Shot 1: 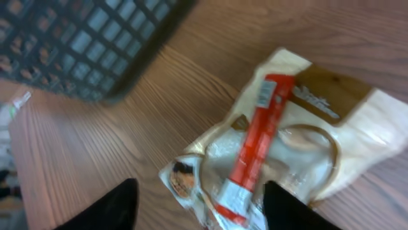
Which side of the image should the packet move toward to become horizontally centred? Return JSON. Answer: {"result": "left"}
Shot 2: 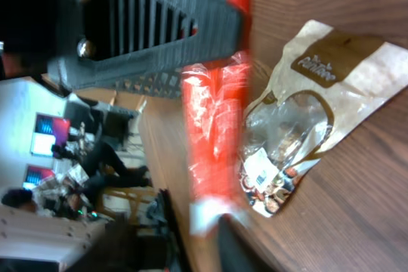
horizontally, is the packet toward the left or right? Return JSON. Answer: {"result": "right"}
